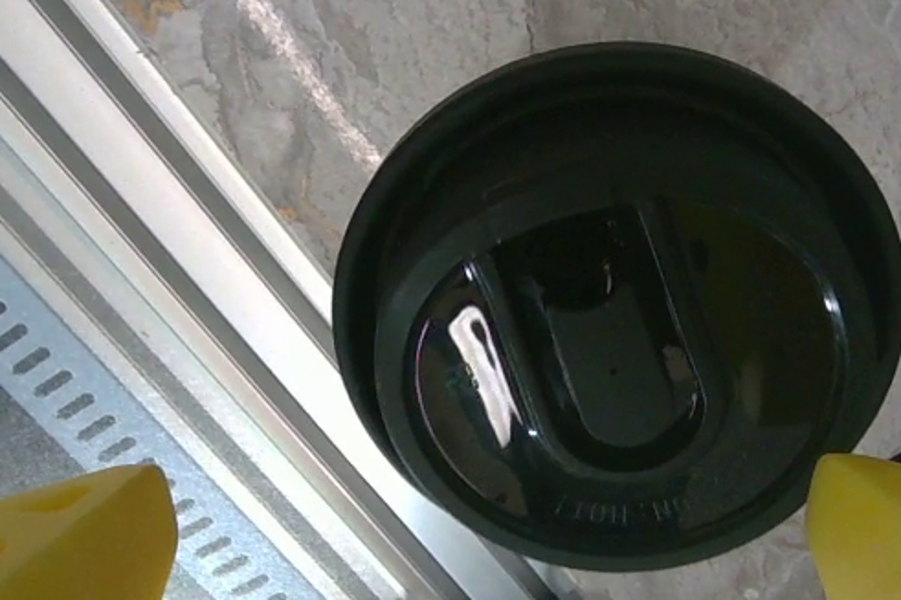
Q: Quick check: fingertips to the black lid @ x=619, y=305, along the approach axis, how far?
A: Approx. 0.012 metres.
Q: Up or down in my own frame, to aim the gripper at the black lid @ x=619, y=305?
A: Up.
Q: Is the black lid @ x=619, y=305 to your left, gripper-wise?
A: No.
